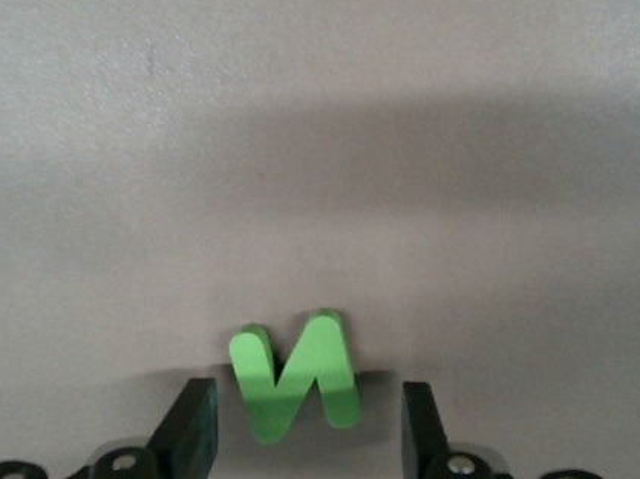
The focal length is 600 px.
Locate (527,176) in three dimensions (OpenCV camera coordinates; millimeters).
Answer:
(55, -17, 154)

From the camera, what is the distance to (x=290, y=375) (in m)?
0.16

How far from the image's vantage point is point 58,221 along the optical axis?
0.523ft

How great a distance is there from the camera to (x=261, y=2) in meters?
0.15

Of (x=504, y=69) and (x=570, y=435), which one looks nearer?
(x=504, y=69)

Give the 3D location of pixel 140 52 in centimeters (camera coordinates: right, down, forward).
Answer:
(-4.6, -4.8, 15.0)

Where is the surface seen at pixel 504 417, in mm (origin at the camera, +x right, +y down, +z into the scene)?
(52, 50, 168)

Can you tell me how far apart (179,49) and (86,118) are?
0.03 m

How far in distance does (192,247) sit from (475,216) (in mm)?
76

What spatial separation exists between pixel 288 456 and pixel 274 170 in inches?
3.20

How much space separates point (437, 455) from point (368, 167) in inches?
2.81

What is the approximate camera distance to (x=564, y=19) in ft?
0.48

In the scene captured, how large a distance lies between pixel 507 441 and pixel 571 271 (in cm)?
5.2

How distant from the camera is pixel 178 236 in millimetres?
160

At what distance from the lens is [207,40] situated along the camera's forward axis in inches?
5.85

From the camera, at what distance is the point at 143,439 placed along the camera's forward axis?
0.17m

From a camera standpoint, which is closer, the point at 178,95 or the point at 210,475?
the point at 178,95

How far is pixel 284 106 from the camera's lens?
0.15 metres

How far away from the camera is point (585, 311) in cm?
16.1

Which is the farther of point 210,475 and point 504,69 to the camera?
point 210,475

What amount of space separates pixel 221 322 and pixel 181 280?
1.6 cm
